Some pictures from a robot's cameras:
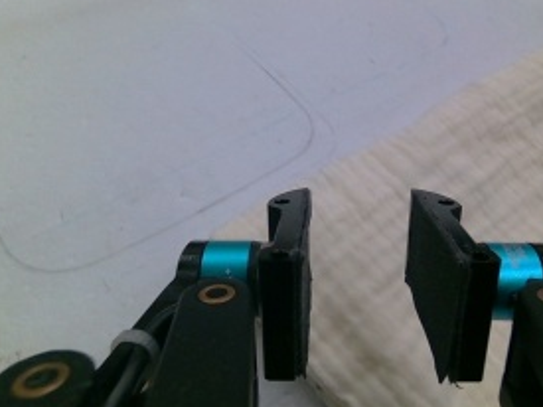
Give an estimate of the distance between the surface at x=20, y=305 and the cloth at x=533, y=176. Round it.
~22 cm
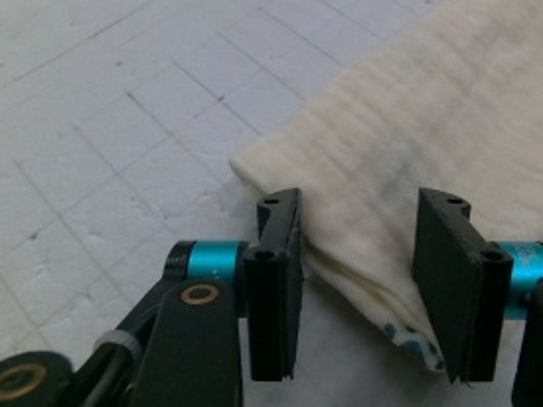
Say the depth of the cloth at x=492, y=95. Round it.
~13 cm
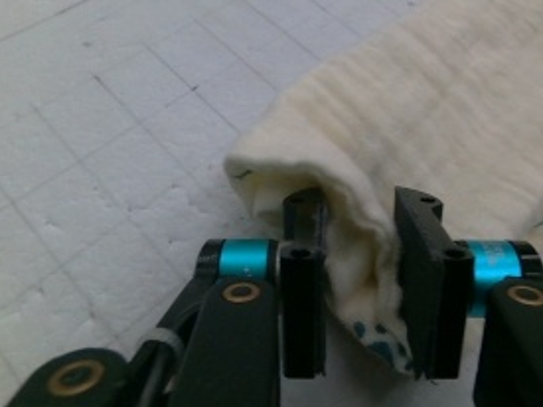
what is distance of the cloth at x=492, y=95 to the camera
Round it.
~13 cm
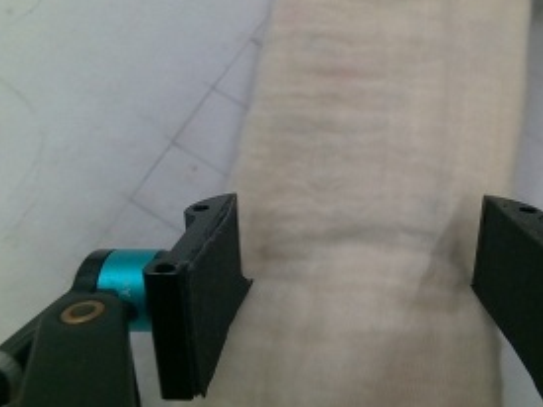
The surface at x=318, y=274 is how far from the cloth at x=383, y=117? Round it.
~4 cm
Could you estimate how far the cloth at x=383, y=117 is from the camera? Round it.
~10 cm
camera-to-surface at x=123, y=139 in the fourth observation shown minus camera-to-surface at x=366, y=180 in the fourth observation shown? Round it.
~3 cm
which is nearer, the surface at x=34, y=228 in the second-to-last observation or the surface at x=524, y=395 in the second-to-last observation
the surface at x=524, y=395 in the second-to-last observation
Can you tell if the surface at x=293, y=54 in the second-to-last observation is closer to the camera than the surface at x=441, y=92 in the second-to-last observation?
no
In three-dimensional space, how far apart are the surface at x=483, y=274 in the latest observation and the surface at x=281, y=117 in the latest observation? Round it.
~6 cm
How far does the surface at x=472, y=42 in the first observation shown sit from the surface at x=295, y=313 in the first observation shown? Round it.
~27 cm
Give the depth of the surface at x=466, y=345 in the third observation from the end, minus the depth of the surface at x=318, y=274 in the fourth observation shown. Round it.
-2 cm
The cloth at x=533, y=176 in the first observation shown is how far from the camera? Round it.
~19 cm
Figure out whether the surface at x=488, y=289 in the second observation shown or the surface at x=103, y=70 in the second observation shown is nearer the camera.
the surface at x=488, y=289 in the second observation shown
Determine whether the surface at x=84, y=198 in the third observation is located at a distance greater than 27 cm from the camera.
no
